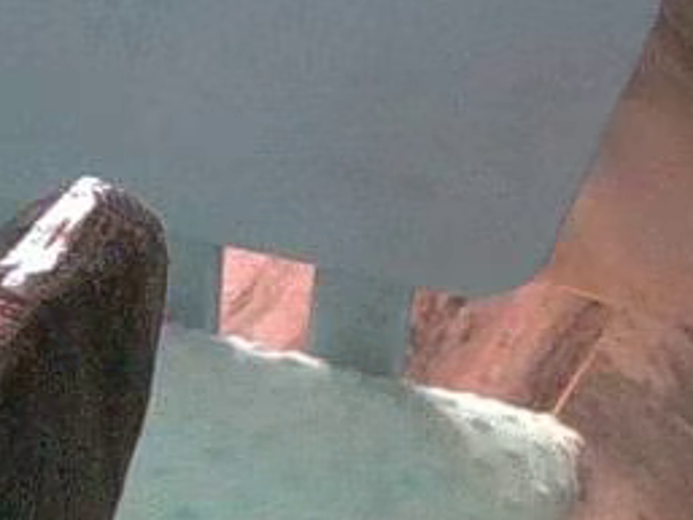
The spot at pixel (384, 480) lies at roughly 430 millimeters from the camera.
The spot at pixel (416, 281) appears at a camera distance of 490 millimeters.
The picture puts the spot at pixel (4, 160) at a depth of 496 millimeters.
The spot at pixel (6, 265) appears at a camera distance of 79 millimeters.
Relative to the camera, the spot at pixel (616, 432) sits at a depth of 998 millimeters.
Along the camera's viewing axis, the spot at pixel (95, 373) is 86 millimeters out.
